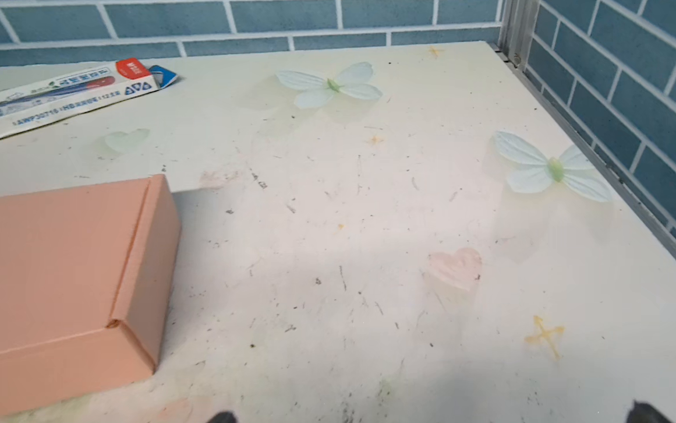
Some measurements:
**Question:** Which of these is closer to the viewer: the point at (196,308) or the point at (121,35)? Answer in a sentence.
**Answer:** The point at (196,308) is closer.

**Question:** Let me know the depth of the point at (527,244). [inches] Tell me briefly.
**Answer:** Somewhere near 10.2 in.

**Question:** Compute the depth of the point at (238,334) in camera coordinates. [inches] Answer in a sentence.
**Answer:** I'd estimate 9.5 in.

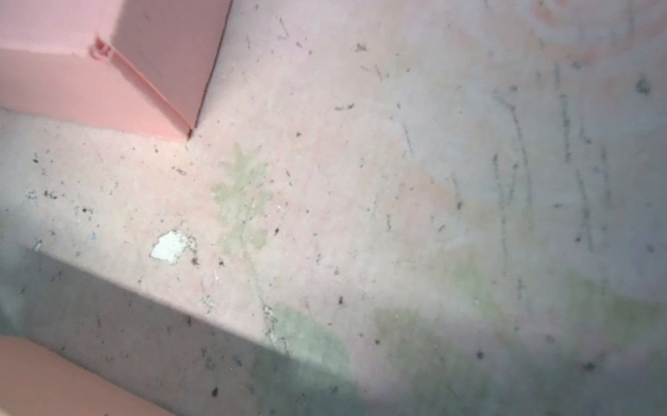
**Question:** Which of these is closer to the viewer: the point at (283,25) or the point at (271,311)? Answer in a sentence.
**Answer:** The point at (271,311) is closer.

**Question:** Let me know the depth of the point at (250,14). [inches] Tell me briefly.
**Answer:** Somewhere near 5.2 in.

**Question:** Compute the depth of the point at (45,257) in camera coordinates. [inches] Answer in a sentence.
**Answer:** I'd estimate 4.8 in.

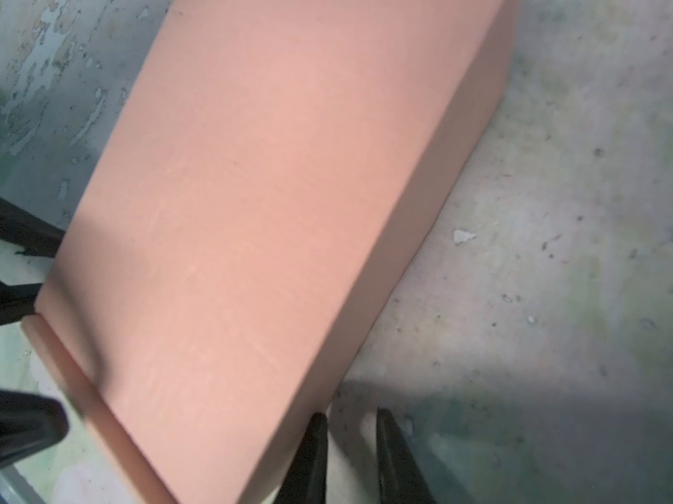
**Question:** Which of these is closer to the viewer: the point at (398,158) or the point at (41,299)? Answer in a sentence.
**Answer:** The point at (398,158) is closer.

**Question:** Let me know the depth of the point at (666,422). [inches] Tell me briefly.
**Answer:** Somewhere near 2.8 in.

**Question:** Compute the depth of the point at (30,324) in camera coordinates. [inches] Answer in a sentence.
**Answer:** I'd estimate 4.0 in.

